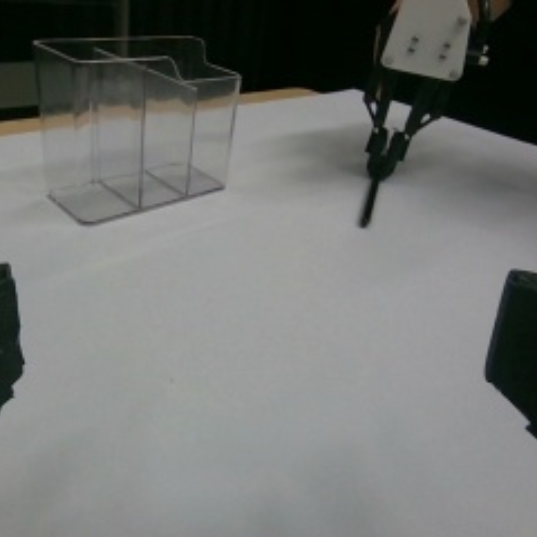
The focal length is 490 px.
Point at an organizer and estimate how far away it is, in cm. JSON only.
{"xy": [137, 97], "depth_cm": 29.2}
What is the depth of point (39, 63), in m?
0.294
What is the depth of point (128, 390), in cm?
20.8
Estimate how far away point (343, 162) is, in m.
0.469
